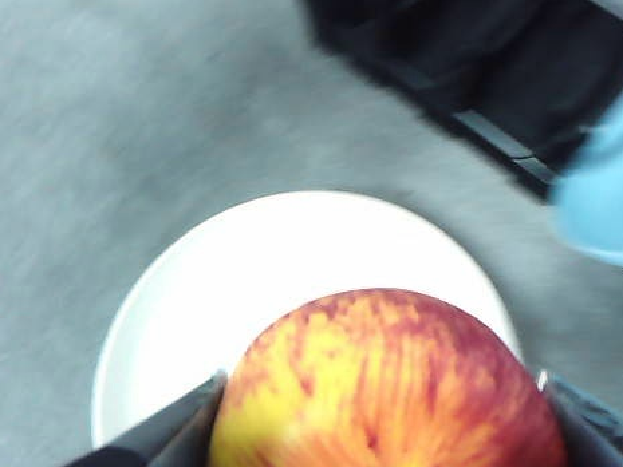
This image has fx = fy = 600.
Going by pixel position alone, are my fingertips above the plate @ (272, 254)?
No.
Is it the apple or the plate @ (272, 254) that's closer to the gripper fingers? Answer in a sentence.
The apple — that one's closer.
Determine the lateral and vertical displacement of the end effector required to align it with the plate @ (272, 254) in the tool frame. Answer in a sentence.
Shift 0.059 m left and 0.034 m down.
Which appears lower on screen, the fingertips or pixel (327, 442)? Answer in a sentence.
Pixel (327, 442) is lower in the 2D image.
